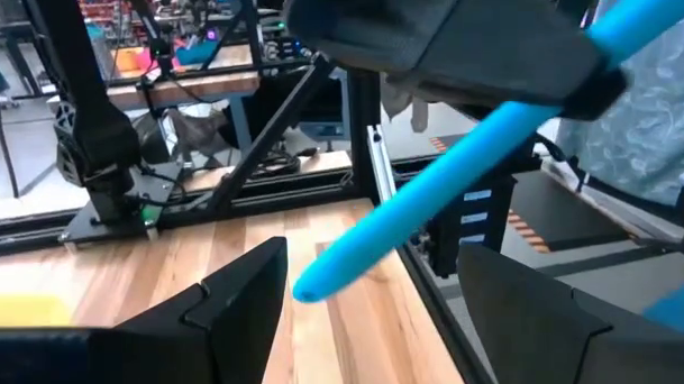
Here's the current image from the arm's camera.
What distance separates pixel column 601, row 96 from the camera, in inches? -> 3.1 inches.
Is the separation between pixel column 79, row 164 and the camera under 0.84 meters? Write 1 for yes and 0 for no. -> 1
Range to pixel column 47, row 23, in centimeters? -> 36.4 centimeters.
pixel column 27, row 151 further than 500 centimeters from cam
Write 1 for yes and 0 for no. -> 0
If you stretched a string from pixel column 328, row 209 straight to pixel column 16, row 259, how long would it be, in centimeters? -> 42.4 centimeters.
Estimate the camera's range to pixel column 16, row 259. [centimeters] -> 47.7 centimeters.
